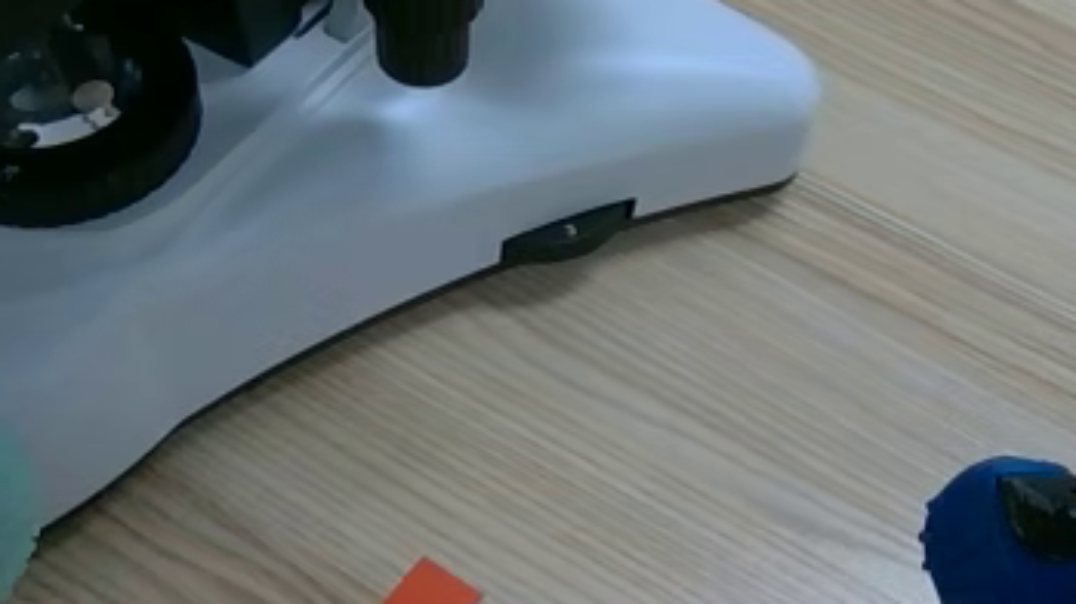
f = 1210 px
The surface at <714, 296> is 0.00 meters above the work surface.
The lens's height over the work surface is 0.28 meters.
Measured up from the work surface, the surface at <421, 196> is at 0.05 meters.
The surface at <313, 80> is 0.07 meters above the work surface.
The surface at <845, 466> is 0.00 meters above the work surface.
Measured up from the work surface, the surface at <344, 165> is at 0.06 meters.
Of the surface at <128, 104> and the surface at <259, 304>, the surface at <259, 304> is lower.
